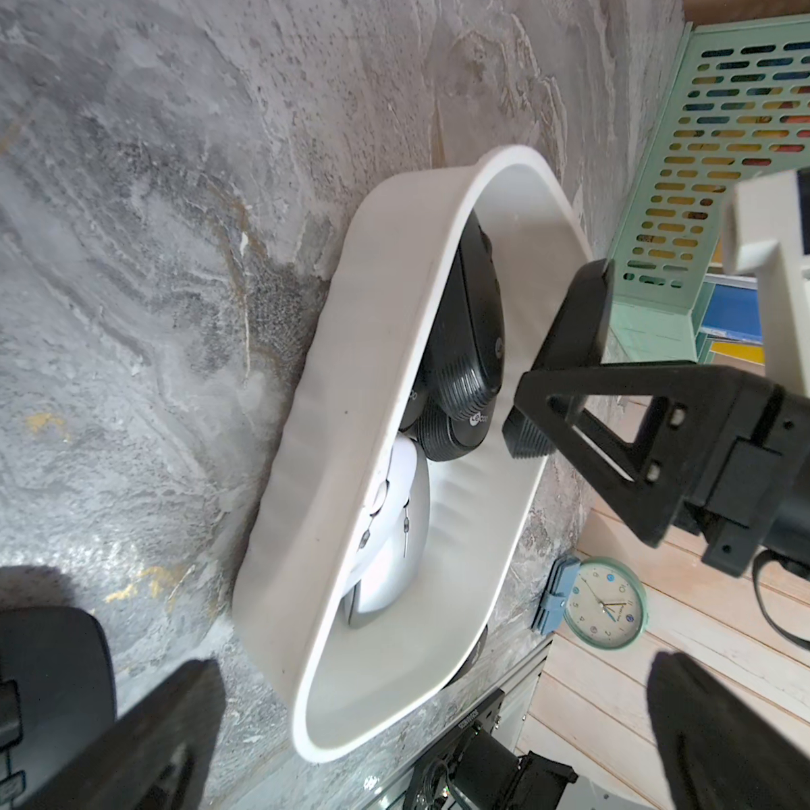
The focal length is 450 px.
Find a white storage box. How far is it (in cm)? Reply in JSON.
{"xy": [349, 679], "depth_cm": 22.2}
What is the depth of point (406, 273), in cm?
15.7
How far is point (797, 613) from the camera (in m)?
0.622
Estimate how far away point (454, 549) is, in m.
0.300
